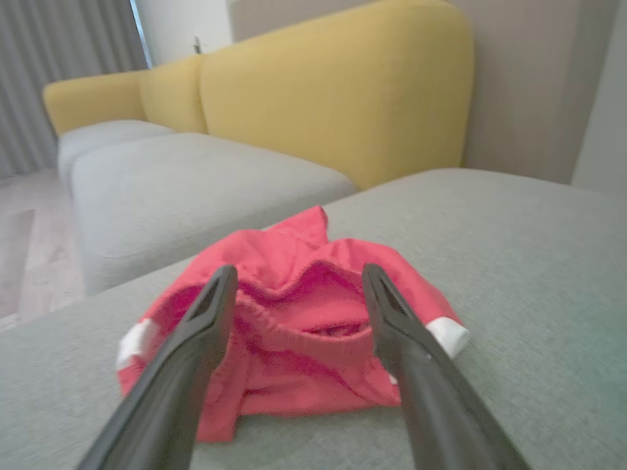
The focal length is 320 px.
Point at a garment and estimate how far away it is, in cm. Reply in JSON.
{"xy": [299, 367], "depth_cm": 17.8}
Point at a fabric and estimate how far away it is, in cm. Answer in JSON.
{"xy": [171, 190], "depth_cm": 64.9}
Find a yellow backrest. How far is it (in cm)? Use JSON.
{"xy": [171, 100], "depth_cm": 174.7}
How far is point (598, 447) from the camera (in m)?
0.163
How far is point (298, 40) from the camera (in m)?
0.833
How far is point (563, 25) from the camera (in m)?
0.613
